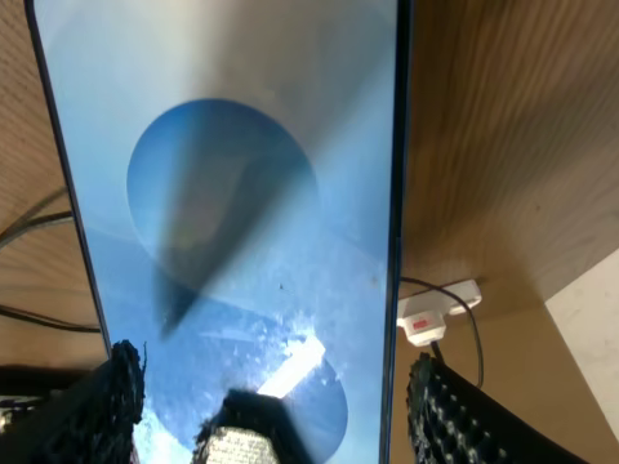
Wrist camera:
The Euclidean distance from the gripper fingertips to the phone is 2.1 in.
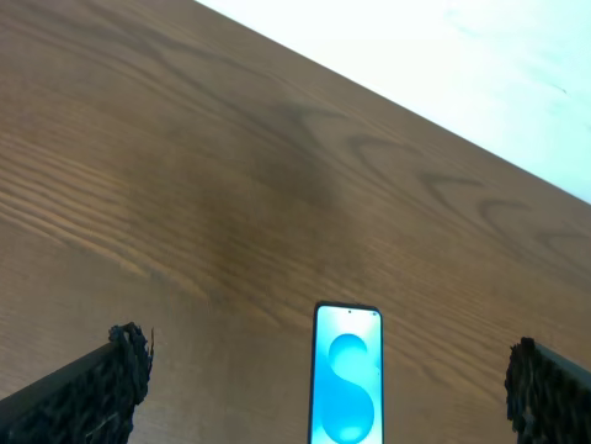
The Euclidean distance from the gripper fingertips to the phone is 12.8 in.
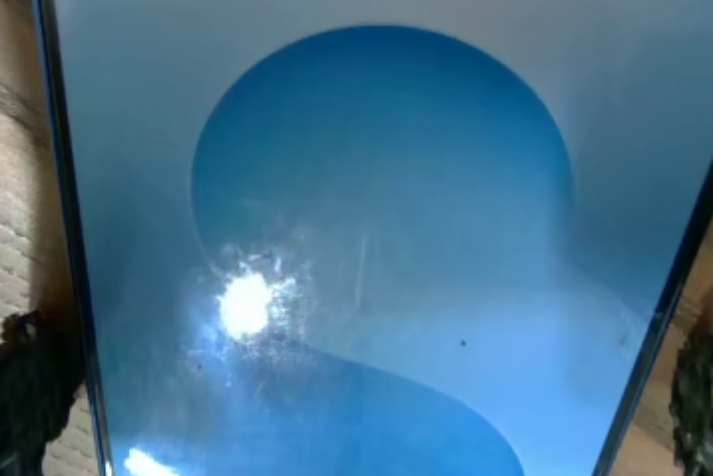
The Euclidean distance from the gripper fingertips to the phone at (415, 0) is 2.3 in.
